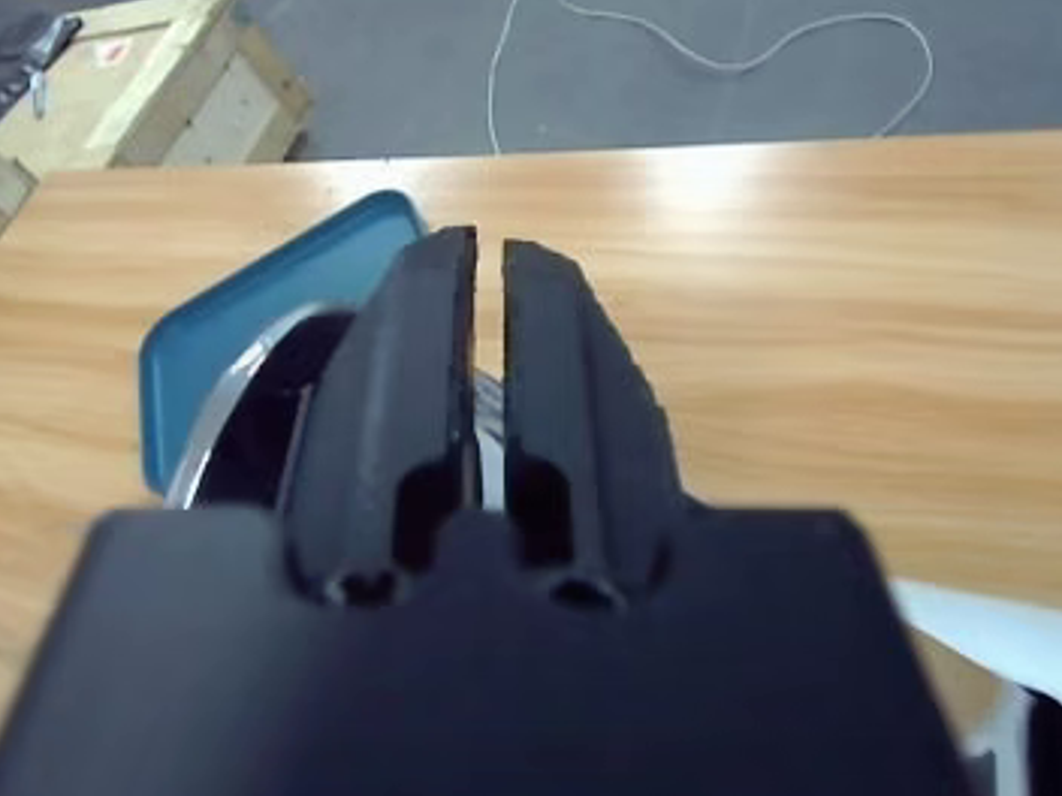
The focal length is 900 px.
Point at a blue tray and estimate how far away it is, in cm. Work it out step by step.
Position in the image: (336, 260)
Edge pixels: (142, 424), (387, 191)
Apparent size = sqrt((387 - 142)**2 + (424 - 191)**2) = 338 px
True size ~ 23.6 cm
Distance = focal length * true size / apparent size = 900 * 23.6 / 338 = 62.8 cm
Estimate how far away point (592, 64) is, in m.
1.856
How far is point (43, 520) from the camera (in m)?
0.612
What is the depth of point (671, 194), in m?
0.545
